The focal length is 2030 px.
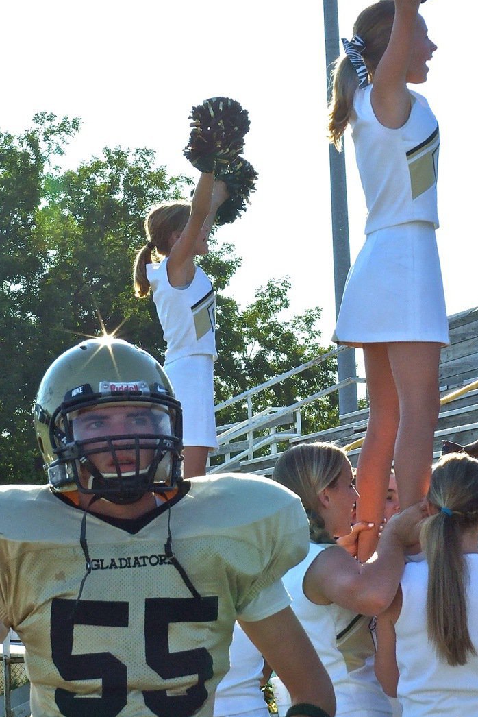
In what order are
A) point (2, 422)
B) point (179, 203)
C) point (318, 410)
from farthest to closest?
point (318, 410) → point (2, 422) → point (179, 203)

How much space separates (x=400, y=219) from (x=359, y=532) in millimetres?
1060

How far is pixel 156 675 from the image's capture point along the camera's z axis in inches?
157

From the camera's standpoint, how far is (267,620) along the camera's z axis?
434 centimetres

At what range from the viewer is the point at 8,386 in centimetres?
4464

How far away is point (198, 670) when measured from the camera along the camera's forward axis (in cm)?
409

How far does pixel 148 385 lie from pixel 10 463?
4218cm

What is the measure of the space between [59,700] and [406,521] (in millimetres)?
2298

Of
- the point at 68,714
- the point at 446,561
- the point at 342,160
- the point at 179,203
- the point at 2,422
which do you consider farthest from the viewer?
the point at 2,422

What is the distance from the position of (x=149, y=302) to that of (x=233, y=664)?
39.5m

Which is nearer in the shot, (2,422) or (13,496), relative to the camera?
(13,496)

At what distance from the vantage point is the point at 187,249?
30.4 ft

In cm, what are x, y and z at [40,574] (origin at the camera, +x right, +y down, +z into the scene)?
(-40, 43, 408)

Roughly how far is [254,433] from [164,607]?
34685 mm

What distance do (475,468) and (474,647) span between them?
67cm

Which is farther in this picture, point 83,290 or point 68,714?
point 83,290

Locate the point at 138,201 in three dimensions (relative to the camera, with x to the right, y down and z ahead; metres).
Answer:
(-2.68, -4.18, 54.28)

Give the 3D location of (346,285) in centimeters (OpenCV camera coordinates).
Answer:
(37, -25, 701)

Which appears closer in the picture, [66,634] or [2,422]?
[66,634]

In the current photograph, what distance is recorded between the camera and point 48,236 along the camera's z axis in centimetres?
5063

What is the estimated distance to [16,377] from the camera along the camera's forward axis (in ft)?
146

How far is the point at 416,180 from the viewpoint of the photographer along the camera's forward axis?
686 cm

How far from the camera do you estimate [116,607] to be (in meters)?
4.05
